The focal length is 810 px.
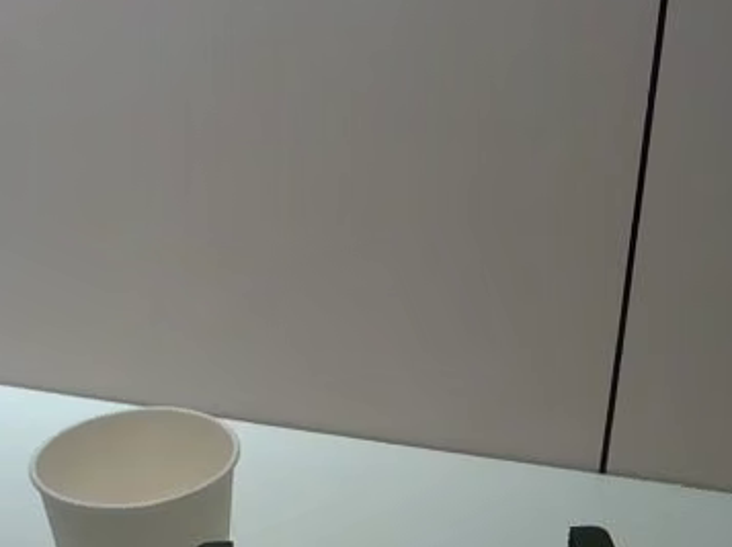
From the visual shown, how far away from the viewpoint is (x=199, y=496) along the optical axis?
332 mm

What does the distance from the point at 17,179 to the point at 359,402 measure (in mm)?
312

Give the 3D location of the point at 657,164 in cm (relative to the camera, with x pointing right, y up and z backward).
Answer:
(17.5, 6.5, -48.4)

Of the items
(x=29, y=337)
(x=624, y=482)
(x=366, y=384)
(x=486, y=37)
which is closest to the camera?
(x=486, y=37)

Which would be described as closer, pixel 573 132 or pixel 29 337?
pixel 573 132

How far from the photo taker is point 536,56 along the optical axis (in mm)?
488

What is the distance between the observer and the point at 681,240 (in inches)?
19.38

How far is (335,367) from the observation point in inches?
23.36

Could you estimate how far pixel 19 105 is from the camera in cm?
60.5

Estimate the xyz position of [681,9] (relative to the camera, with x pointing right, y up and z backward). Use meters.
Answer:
(0.177, 0.148, -0.457)

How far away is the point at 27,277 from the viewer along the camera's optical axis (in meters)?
0.651

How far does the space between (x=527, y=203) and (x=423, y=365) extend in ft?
0.453

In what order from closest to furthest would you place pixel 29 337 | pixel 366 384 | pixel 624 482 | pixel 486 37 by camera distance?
pixel 486 37 → pixel 624 482 → pixel 366 384 → pixel 29 337

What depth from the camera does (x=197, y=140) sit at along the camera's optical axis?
22.53 inches

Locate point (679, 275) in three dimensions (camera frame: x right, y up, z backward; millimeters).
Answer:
(195, -1, -499)

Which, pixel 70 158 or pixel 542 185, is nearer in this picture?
pixel 542 185

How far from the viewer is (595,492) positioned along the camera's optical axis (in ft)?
1.734

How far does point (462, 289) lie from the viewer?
546 millimetres

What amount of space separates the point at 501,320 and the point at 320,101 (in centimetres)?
18.8

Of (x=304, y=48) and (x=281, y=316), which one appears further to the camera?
(x=281, y=316)

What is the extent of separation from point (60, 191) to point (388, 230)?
257 millimetres

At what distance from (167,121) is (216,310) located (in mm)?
141

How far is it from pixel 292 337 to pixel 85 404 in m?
0.193
